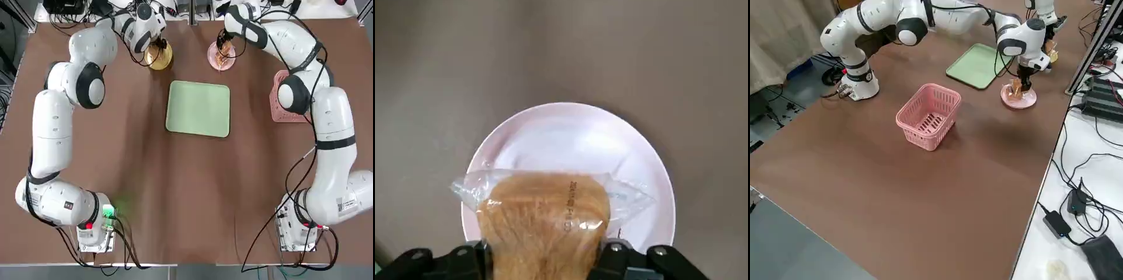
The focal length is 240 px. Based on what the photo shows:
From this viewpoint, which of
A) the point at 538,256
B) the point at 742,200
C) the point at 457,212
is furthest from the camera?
the point at 457,212

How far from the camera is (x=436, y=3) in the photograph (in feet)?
0.82

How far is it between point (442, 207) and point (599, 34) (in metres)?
0.23

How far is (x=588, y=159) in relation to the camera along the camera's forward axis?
218 millimetres

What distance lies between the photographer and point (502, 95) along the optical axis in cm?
23.6

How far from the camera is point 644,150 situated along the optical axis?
7.94 inches

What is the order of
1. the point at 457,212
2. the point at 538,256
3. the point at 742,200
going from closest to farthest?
the point at 538,256, the point at 742,200, the point at 457,212

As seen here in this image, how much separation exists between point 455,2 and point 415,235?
242 millimetres

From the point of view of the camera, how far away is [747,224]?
0.20m

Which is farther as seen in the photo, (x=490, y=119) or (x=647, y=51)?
(x=490, y=119)

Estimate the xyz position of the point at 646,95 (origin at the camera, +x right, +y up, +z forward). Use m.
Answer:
(0.076, 0.040, 0.215)

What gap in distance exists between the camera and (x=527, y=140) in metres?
0.23

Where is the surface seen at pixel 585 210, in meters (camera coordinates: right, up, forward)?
(0.012, -0.035, 0.120)

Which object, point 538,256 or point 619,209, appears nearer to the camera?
point 538,256

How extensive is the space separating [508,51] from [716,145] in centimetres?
20.8

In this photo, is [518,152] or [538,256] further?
[518,152]

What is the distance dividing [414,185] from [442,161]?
0.04 metres

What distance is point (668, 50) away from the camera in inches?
8.39

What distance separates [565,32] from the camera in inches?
8.98

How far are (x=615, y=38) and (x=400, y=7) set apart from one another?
0.23 meters

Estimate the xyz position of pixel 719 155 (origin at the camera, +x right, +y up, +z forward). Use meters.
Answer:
(0.135, -0.013, 0.205)

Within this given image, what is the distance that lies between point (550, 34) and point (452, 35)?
103 millimetres

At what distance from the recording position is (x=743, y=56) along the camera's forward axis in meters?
0.20
